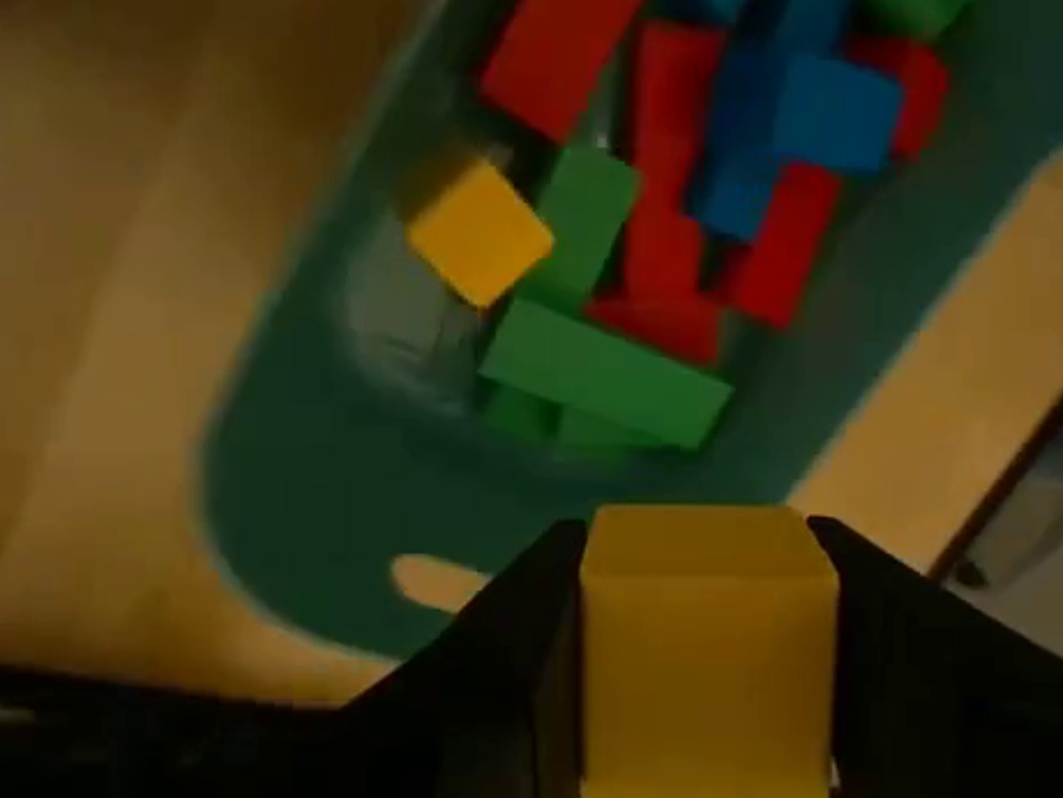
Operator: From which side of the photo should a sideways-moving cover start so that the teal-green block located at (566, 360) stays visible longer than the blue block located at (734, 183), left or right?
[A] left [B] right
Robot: B
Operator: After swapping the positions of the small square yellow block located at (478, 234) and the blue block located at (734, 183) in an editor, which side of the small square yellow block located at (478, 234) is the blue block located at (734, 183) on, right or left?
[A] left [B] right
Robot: A
